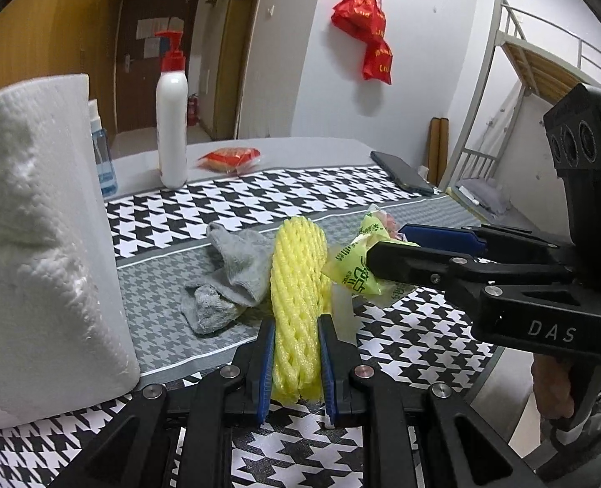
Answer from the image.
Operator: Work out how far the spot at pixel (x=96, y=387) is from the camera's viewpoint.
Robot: About 8.8 cm from the camera.
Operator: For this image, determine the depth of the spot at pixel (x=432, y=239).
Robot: The spot at pixel (x=432, y=239) sits about 15.2 cm away.
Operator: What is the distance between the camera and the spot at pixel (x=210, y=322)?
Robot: The spot at pixel (x=210, y=322) sits about 15.4 cm away.
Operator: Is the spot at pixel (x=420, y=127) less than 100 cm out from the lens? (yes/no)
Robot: No.
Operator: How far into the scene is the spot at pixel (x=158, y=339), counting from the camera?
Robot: It's about 14.6 cm away.
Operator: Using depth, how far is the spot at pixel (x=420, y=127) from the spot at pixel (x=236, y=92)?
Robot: Around 186.5 cm, point to point.
